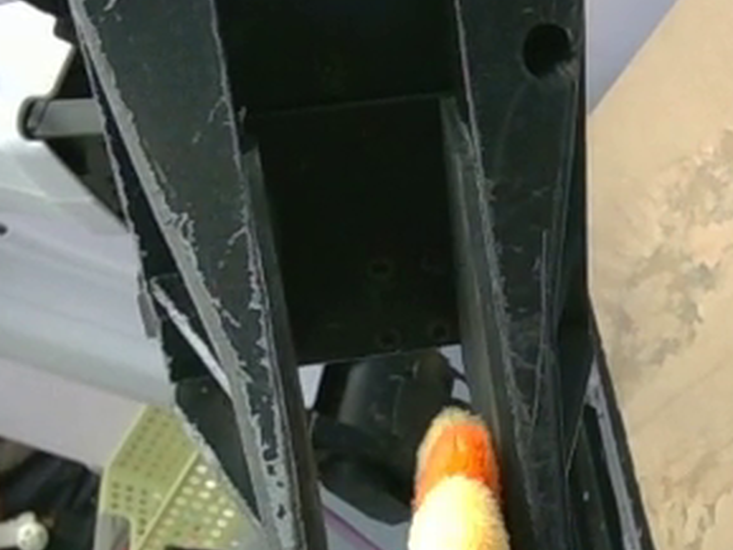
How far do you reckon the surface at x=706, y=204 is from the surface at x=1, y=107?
It's about 359 mm.
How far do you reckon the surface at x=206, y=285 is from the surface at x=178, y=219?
It's about 10 mm.
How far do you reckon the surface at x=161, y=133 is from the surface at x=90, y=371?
It's about 367 mm.
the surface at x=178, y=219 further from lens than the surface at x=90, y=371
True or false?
false
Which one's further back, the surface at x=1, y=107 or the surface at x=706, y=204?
The surface at x=706, y=204 sits farther back.
